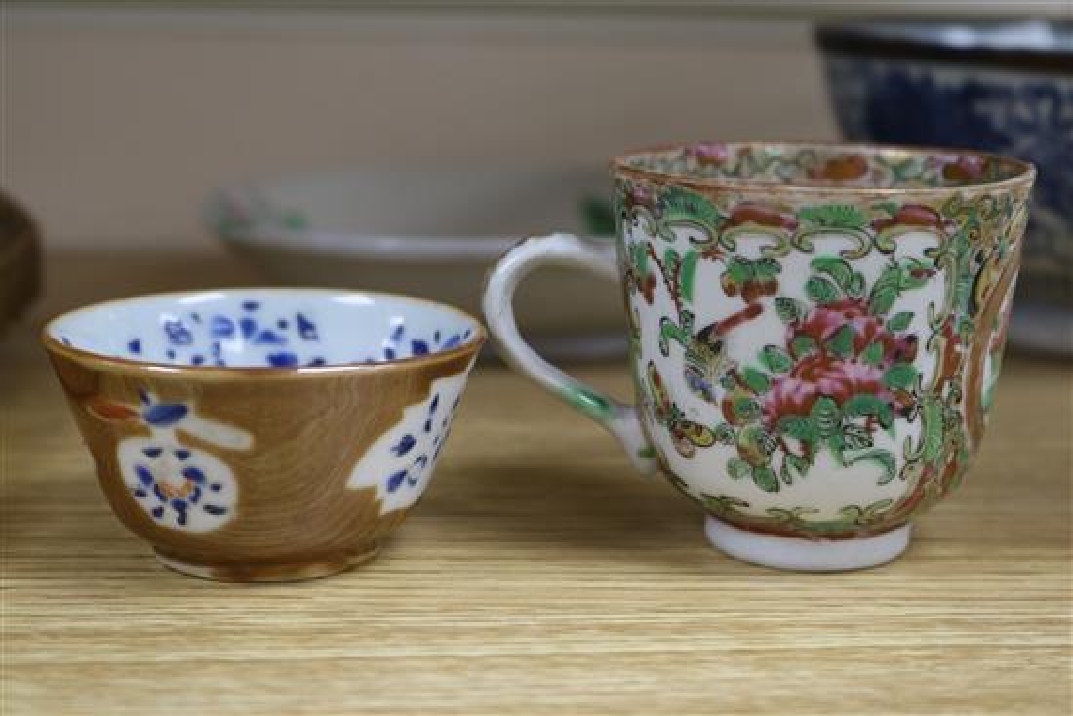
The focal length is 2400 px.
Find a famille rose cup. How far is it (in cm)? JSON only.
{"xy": [800, 332], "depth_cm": 40.0}
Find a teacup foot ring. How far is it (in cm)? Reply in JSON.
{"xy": [272, 568], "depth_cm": 40.8}
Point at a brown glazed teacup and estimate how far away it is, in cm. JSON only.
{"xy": [264, 418], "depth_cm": 39.1}
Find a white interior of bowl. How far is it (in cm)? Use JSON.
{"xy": [266, 328], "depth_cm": 46.0}
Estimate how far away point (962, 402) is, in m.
0.41
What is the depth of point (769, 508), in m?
0.41
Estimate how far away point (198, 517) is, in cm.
39.9
